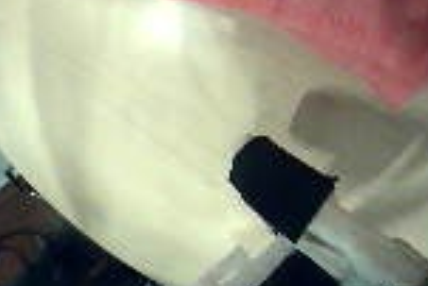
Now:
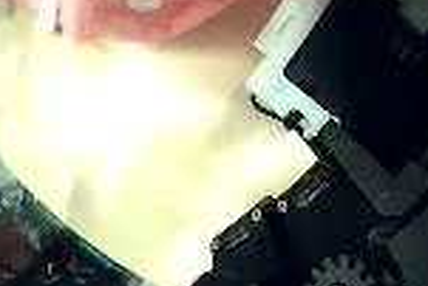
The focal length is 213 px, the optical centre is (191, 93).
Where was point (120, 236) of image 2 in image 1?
[132, 252]
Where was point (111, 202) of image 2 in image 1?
[113, 221]
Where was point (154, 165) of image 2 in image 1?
[167, 199]
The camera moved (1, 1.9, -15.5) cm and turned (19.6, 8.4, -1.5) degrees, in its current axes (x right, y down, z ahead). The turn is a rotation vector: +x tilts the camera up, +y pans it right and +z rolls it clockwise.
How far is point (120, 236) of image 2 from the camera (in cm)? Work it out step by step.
Match in image 1: (132, 252)
Lens distortion: too large to triangulate
Depth by eye ≈ 27.2 cm
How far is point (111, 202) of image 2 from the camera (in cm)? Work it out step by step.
Match in image 1: (113, 221)
Lens distortion: too large to triangulate
Depth by eye ≈ 27.1 cm
